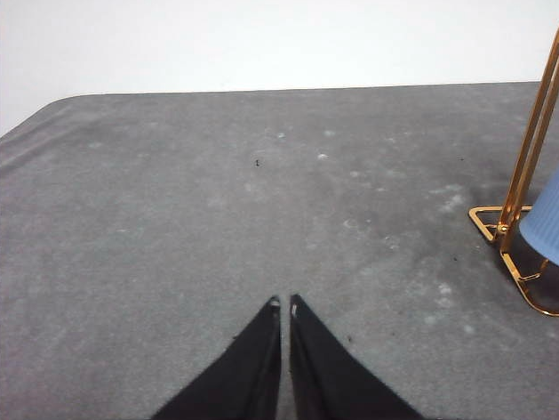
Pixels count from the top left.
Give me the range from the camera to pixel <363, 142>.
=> 20.1 inches
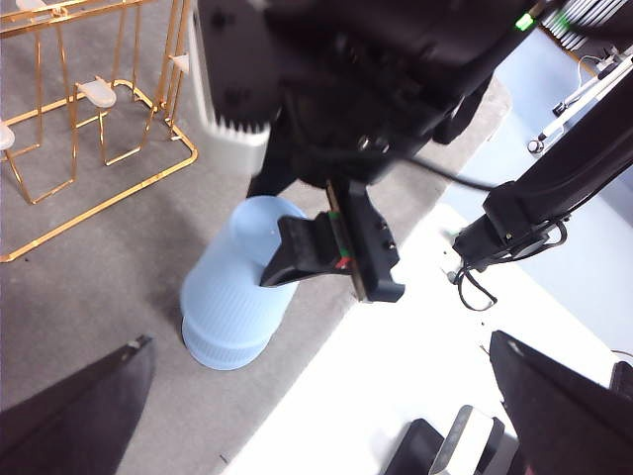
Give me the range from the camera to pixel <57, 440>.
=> 3.3 inches
